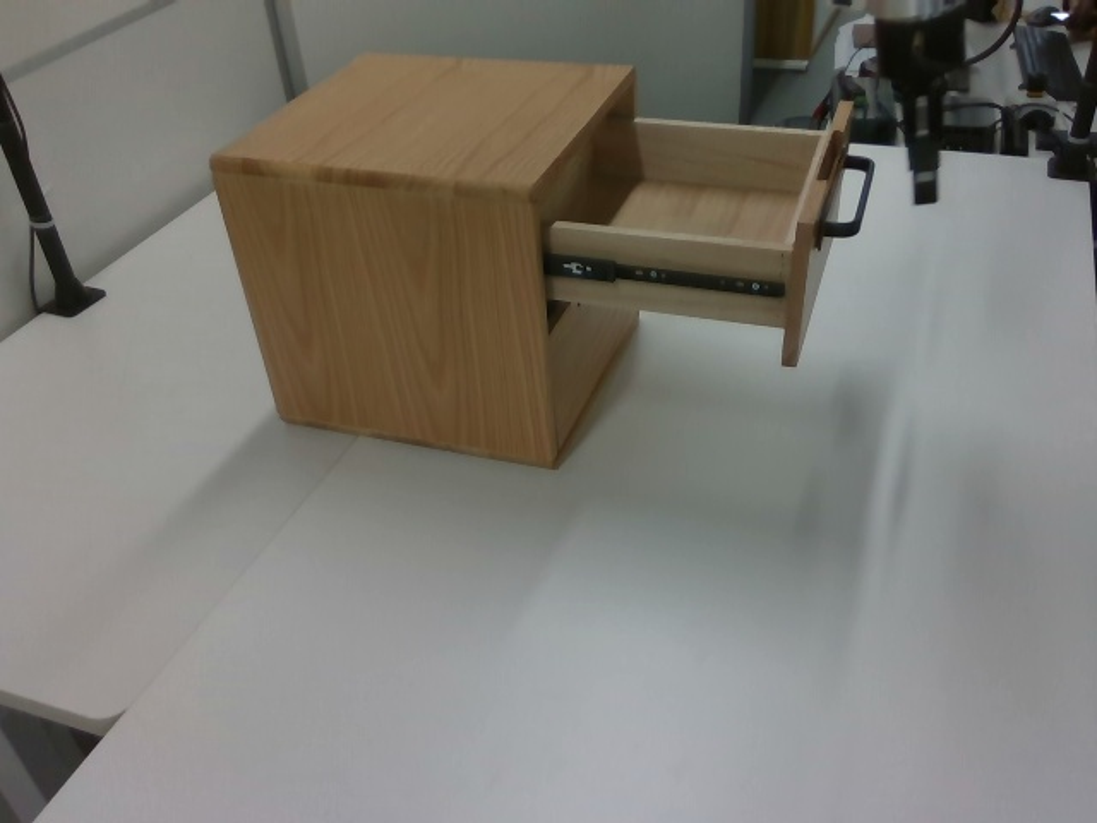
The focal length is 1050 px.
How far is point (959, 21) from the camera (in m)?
0.882
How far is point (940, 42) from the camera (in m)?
0.882
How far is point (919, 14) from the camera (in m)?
0.876
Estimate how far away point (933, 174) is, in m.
0.974
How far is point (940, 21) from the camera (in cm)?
88.0
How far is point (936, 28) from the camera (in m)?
0.876
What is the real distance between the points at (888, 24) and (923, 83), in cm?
5.9
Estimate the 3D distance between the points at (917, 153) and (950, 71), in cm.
7.2
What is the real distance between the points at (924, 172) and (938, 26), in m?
0.139
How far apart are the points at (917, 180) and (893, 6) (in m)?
0.170
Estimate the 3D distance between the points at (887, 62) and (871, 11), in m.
0.046
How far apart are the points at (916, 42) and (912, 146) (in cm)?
8.7
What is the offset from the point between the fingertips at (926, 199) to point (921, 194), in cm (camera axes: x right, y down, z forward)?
-1.0, -0.2, -1.5
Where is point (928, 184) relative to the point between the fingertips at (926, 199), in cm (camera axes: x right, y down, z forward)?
-0.7, -1.0, -2.2
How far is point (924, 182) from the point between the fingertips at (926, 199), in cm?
2.7
